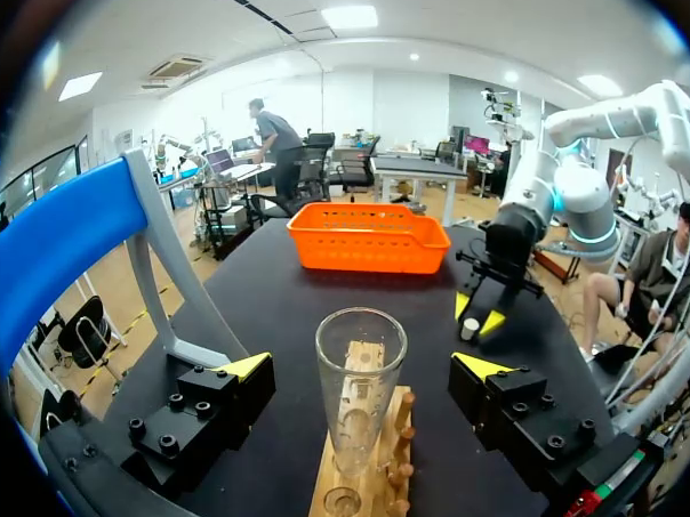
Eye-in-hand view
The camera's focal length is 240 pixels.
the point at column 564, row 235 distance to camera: 257.5 cm
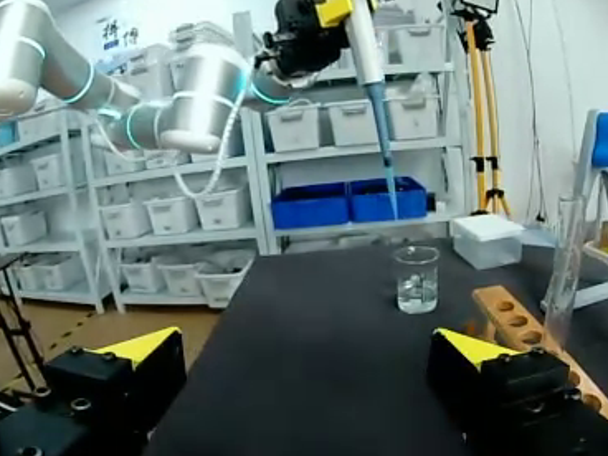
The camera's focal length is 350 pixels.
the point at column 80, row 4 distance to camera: 220.1 cm
